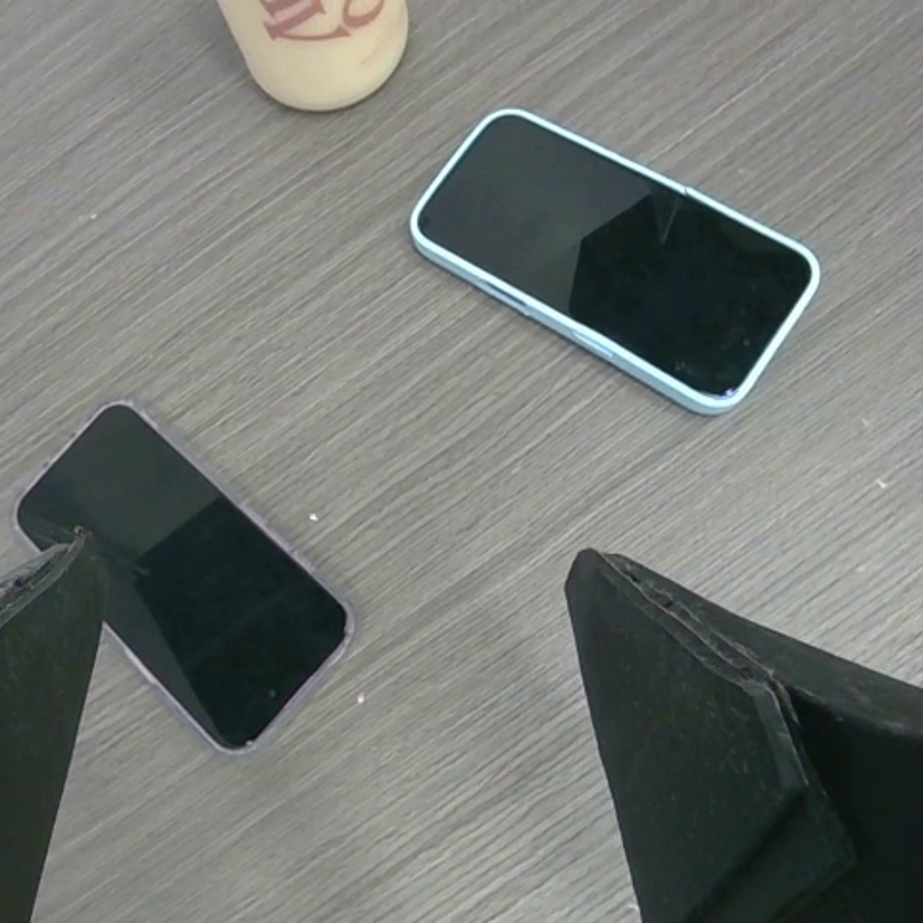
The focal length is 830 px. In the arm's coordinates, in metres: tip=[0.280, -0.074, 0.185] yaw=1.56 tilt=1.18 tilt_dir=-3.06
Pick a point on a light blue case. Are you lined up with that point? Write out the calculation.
Light blue case: pixel (700, 402)
Where the gripper would land if it went straight down: (446, 647)
Offset right in the picture ≈ 0.098 m
Offset up in the picture ≈ 0.085 m
Picture right, in the arm's axes = (cos(yaw), sin(yaw)) = (cos(1.56), sin(1.56)) = (0.011, 1.000)
Picture up, in the arm's axes = (-sin(yaw), cos(yaw)) = (-1.000, 0.011)
Move = offset right × picture right + offset up × picture up = 0.098 × (0.011, 1.000) + 0.085 × (-1.000, 0.011) = (-0.084, 0.099) m
Goal = tip + move = (0.280, -0.074) + (-0.084, 0.099) = (0.196, 0.025) m
Length of the move = √((-0.084)² + 0.099²) = 0.130 m
Lined up (within 0.02 m)? 0.130 ≥ 0.02, so no
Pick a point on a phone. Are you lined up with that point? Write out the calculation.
Phone: pixel (604, 249)
Where the gripper would land if it went straight down: (446, 647)
Offset right in the picture ≈ 0.069 m
Offset up in the picture ≈ 0.153 m
Picture right, in the arm's axes = (cos(yaw), sin(yaw)) = (cos(1.56), sin(1.56)) = (0.011, 1.000)
Picture up, in the arm's axes = (-sin(yaw), cos(yaw)) = (-1.000, 0.011)
Move = offset right × picture right + offset up × picture up = 0.069 × (0.011, 1.000) + 0.153 × (-1.000, 0.011) = (-0.152, 0.071) m
Goal = tip + move = (0.280, -0.074) + (-0.152, 0.071) = (0.128, -0.003) m
Length of the move = √((-0.152)² + 0.071²) = 0.168 m
Lined up (within 0.02 m)? 0.168 ≥ 0.02, so no
